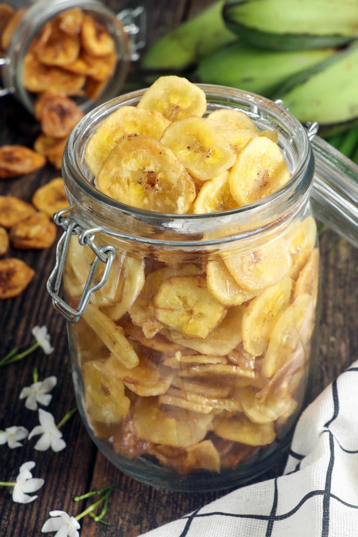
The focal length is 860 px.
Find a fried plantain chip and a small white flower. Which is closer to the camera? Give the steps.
Fried plantain chip: pixel (57, 114), depth: about 53.9 cm
Small white flower: pixel (47, 433), depth: about 37.2 cm
Depths: 37.2 < 53.9
Answer: small white flower
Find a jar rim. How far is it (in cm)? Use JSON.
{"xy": [197, 221], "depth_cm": 29.0}
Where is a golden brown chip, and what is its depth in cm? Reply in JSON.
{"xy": [49, 77], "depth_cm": 56.7}
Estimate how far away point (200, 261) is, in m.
0.305
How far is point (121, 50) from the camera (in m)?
0.590
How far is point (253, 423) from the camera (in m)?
0.335
